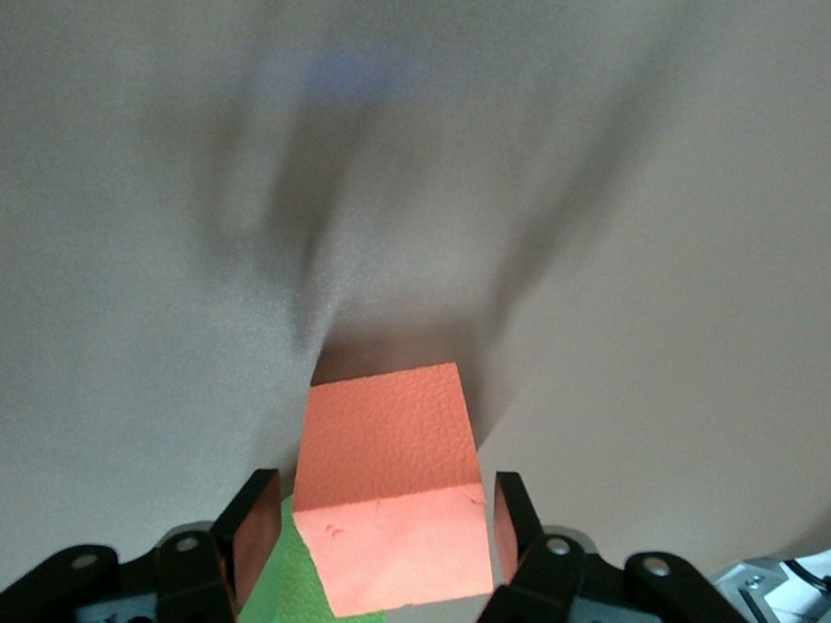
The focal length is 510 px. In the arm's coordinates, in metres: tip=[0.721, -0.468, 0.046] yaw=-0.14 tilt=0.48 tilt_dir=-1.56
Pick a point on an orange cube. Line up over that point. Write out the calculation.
Orange cube: at (394, 501)
Where the gripper would land: (388, 507)
Offset right in the image ≈ 0.001 m
Offset up in the image ≈ 0.019 m
Image right, in the arm's axes = (cos(yaw), sin(yaw)) = (cos(-0.14), sin(-0.14)) = (0.990, -0.140)
Image up, in the arm's axes = (-sin(yaw), cos(yaw)) = (0.140, 0.990)
Move = offset right × image right + offset up × image up = 0.001 × (0.990, -0.140) + 0.019 × (0.140, 0.990) = (0.004, 0.019) m
Goal = tip + move = (0.721, -0.468) + (0.004, 0.019) = (0.725, -0.449) m
Length of the move = √(0.004² + 0.019²) = 0.019 m
Lined up before the move (within 0.02 m)? 0.019 < 0.02, so yes
